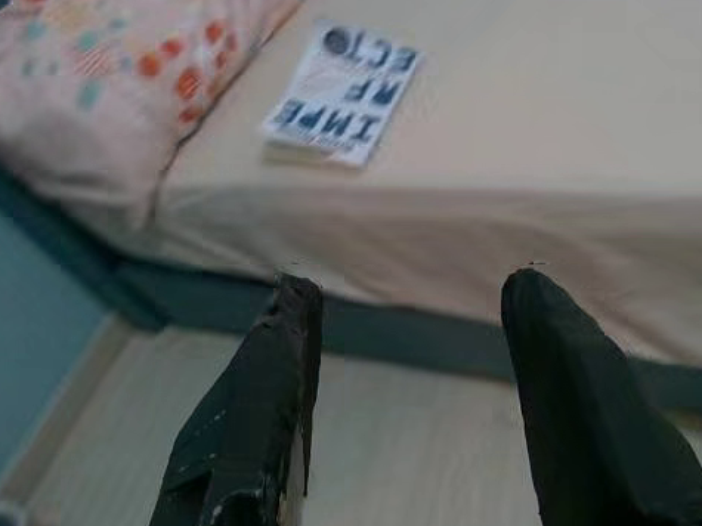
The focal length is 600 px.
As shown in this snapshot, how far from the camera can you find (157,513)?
6.6 cm

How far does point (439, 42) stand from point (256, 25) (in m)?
0.288

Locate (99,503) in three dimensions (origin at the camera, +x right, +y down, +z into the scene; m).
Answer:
(-0.402, 0.384, 0.982)

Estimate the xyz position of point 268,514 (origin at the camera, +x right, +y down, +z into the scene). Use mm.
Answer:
(-9, 26, 64)

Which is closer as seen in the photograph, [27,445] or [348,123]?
[348,123]

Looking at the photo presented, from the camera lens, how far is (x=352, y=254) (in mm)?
707

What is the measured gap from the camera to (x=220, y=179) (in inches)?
29.01

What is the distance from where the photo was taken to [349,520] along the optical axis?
86.5cm

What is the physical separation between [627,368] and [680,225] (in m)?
0.513

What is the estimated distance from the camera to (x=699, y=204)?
509 mm

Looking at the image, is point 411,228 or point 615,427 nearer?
point 615,427

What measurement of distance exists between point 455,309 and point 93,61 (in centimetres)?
53.4

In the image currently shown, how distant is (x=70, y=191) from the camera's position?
79.1cm

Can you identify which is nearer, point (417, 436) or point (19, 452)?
point (417, 436)

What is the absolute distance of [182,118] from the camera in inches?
31.05

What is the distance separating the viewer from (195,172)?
0.762 meters

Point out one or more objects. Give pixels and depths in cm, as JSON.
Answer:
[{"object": "booklet", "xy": [345, 95], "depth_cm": 71.5}]
